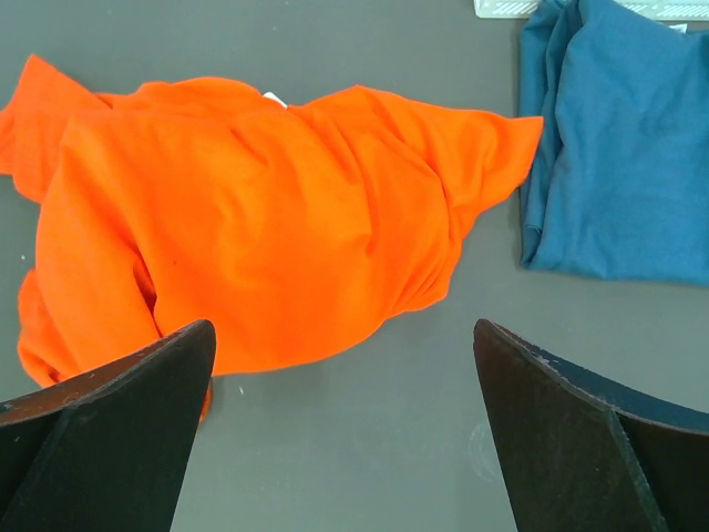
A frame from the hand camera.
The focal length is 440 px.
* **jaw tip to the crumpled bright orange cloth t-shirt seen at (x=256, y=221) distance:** 6.0 in.
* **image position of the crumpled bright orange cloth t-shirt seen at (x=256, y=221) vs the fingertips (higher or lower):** Higher.
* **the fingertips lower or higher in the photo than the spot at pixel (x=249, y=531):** Higher.
